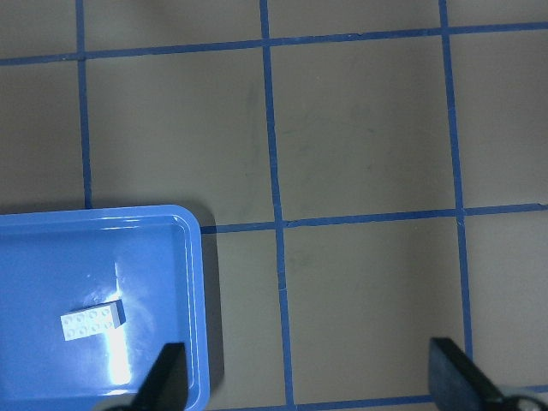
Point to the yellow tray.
There isn't a yellow tray in this view.
